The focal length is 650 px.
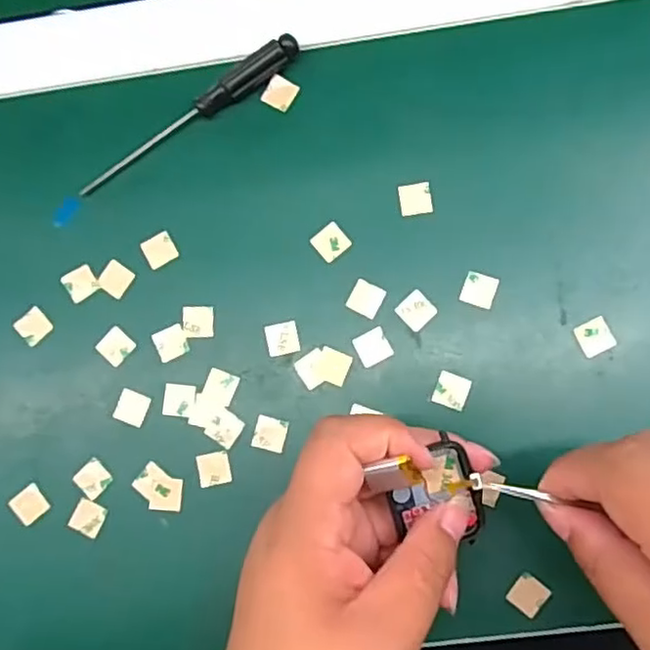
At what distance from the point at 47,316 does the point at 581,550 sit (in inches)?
10.80

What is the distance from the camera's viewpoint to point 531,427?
1.004 ft

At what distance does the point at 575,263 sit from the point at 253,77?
0.609 ft

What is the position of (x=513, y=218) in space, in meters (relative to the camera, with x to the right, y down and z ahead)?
(0.094, -0.053, 0.319)

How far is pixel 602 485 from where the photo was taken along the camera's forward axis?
208mm

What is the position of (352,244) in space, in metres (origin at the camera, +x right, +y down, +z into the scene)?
(0.014, -0.040, 0.325)

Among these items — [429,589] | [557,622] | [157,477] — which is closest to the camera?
[429,589]

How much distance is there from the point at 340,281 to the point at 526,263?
92mm

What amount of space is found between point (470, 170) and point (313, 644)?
0.741ft

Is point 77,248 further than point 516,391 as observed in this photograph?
Yes

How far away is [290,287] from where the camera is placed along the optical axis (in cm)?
32.7

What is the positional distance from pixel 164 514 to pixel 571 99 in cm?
29.1

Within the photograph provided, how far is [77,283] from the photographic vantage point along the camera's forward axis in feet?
1.114

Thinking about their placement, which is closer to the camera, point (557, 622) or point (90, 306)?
point (557, 622)

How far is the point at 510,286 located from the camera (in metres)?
0.313

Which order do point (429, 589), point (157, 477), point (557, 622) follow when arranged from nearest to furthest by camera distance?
point (429, 589)
point (557, 622)
point (157, 477)

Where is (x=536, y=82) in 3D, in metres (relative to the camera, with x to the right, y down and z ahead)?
(0.108, -0.124, 0.325)

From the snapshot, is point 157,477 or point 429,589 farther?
point 157,477

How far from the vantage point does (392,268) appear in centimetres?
32.1

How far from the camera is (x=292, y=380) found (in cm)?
32.1

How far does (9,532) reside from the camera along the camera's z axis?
33.2 centimetres

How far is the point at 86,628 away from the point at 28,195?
8.59 inches

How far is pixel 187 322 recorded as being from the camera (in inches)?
13.02
